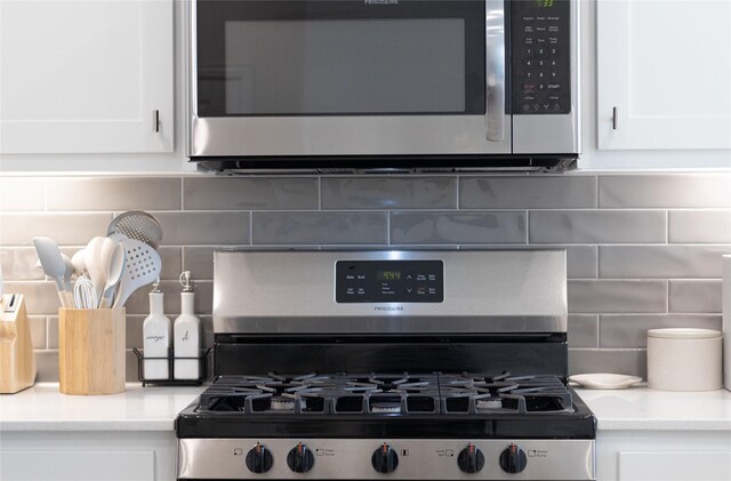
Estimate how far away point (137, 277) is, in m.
2.312
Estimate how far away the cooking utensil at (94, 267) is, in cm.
225.6
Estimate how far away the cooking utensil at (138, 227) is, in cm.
239.5
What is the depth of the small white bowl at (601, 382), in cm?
228.1
